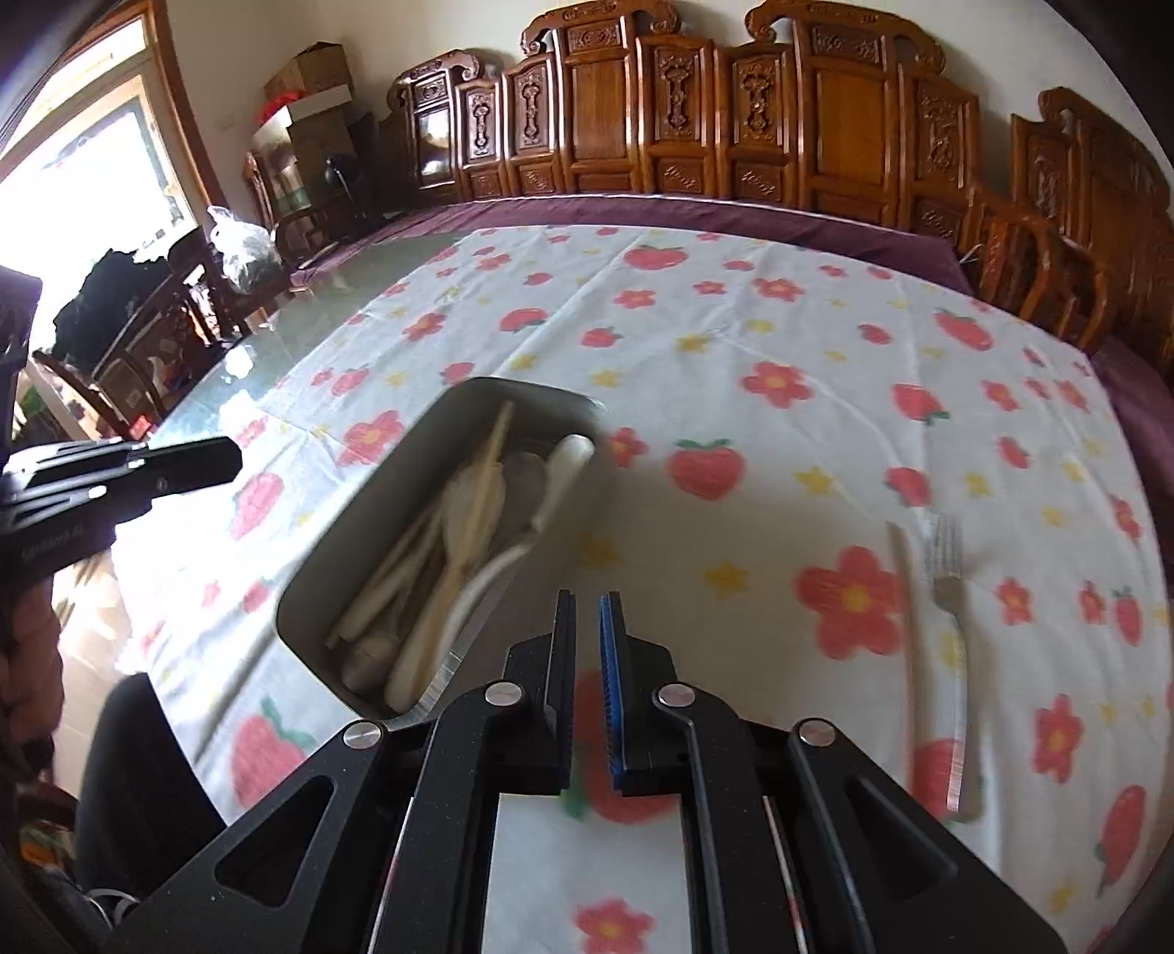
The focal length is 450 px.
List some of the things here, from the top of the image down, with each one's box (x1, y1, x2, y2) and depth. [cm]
white plastic bag: [208, 206, 283, 294], 126.5 cm
gray utensil tray: [276, 377, 609, 725], 21.1 cm
wooden chopstick: [410, 401, 514, 696], 25.9 cm
white spoon: [418, 434, 595, 696], 27.1 cm
silver fork: [927, 514, 969, 817], 20.7 cm

